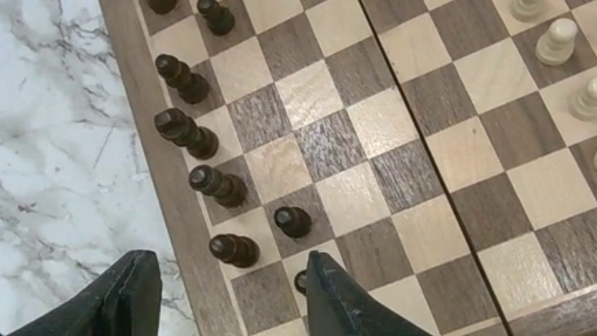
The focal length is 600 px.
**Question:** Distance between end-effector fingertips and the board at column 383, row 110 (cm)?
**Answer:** 18.2

